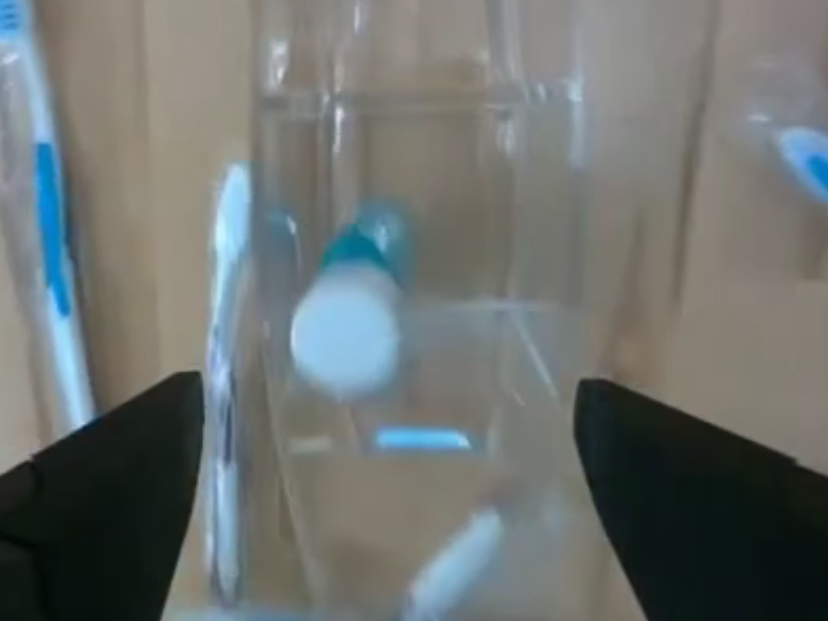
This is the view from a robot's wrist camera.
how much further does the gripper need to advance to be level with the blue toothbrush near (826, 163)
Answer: 10.3 cm
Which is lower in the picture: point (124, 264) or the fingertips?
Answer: the fingertips
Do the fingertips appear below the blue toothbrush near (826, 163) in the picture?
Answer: yes
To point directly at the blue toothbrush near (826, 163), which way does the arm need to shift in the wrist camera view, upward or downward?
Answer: up
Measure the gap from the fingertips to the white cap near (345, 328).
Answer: 3.3 cm
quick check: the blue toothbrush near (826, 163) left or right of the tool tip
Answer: right
